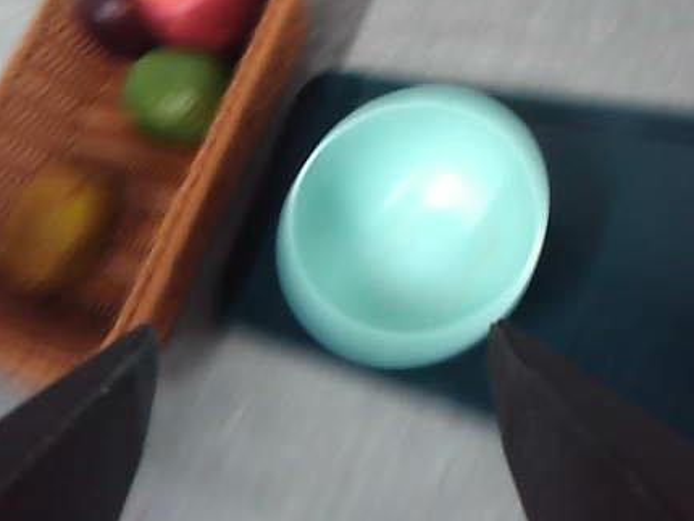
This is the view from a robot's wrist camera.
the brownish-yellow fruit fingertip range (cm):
33
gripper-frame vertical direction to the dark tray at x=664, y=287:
down
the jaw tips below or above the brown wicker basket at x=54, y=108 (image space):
below
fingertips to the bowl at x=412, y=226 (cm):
26
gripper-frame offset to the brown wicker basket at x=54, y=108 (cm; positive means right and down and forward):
(-18, 7, 38)
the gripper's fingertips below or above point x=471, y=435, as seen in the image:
above
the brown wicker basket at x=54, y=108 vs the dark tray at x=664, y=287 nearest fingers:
dark tray
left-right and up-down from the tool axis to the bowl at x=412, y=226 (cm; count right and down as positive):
(5, 9)
